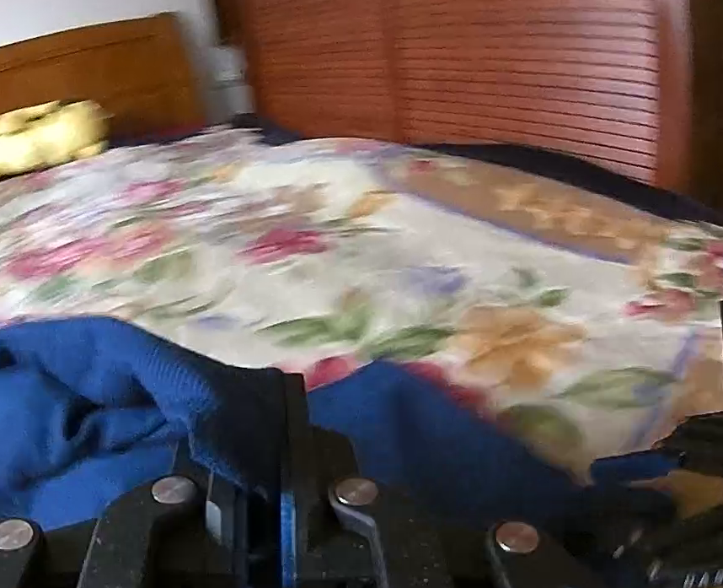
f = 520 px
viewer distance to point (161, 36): 167.9 centimetres
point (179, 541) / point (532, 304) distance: 55.8 centimetres
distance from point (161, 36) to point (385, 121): 102.9 centimetres
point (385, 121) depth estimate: 129.6 centimetres
